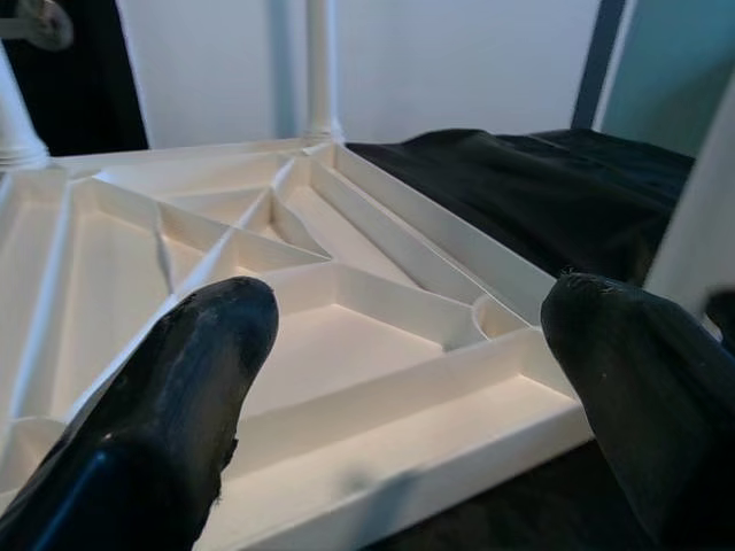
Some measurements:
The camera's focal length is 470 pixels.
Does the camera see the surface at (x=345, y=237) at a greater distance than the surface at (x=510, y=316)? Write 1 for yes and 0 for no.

1

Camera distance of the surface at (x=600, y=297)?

8.4 cm

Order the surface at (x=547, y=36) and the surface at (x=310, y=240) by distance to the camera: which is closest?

The surface at (x=310, y=240)

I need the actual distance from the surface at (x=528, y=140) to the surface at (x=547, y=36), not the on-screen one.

21.2 cm

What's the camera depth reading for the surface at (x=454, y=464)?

18.6 cm

